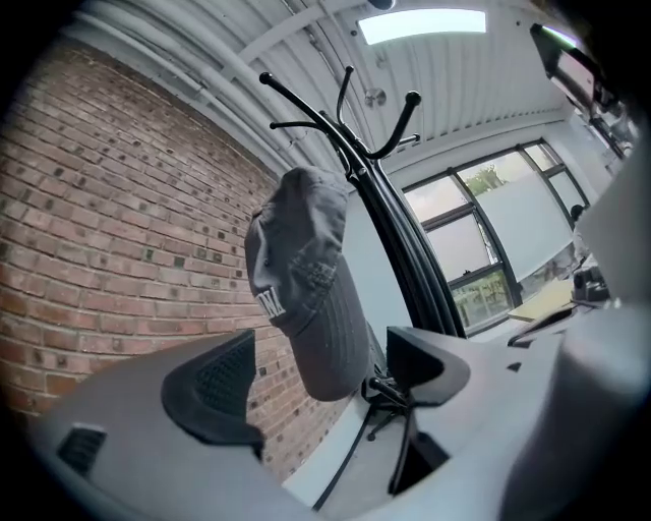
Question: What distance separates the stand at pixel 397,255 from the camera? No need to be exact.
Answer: 0.16 m

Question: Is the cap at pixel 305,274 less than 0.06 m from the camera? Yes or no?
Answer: no

